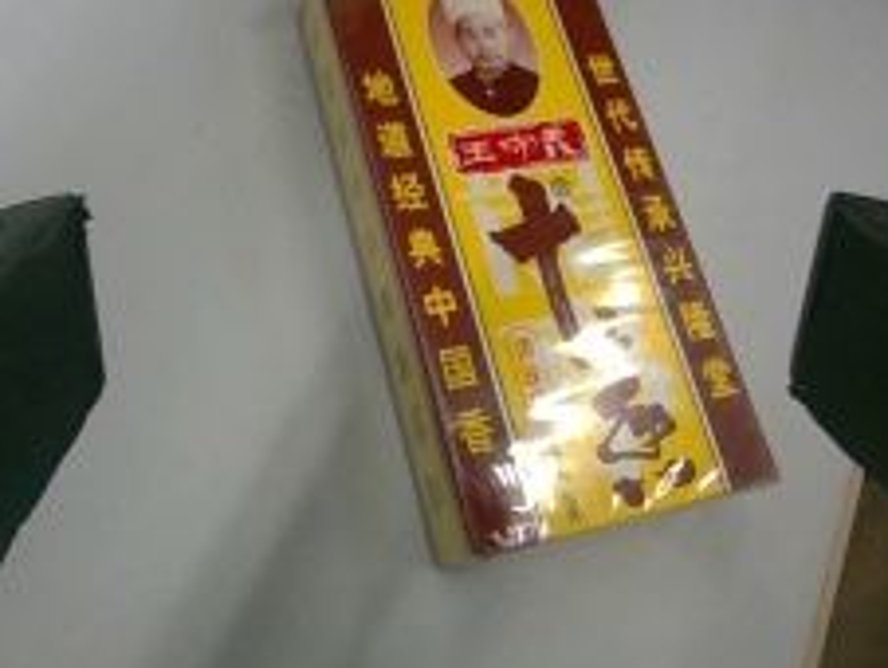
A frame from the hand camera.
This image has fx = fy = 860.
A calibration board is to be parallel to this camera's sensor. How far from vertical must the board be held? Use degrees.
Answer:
65
